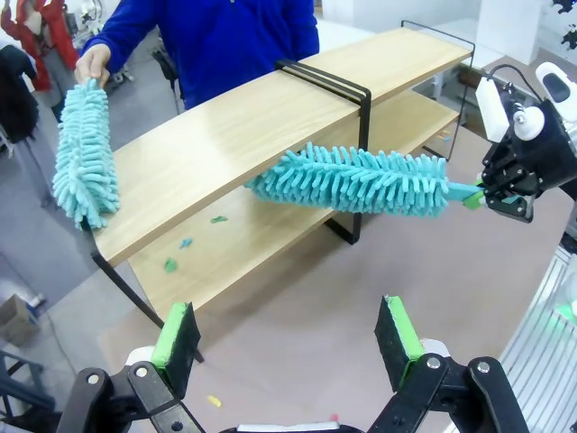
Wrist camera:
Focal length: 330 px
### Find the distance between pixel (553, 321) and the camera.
64.3 centimetres.

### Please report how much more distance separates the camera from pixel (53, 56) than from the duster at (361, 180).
125.4 centimetres.

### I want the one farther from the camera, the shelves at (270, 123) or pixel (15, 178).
Pixel (15, 178).

